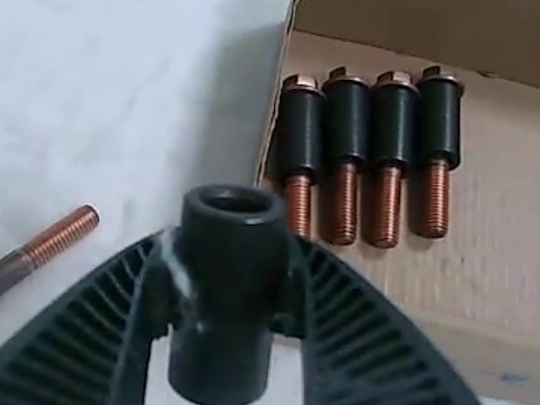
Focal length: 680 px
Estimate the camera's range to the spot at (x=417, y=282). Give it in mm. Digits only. 250
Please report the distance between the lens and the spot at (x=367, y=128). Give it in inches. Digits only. 10.3
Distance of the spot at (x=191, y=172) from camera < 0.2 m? No.
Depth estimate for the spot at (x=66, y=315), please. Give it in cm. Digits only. 10.6
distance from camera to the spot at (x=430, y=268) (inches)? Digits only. 10.0
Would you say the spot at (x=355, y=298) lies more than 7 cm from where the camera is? Yes.
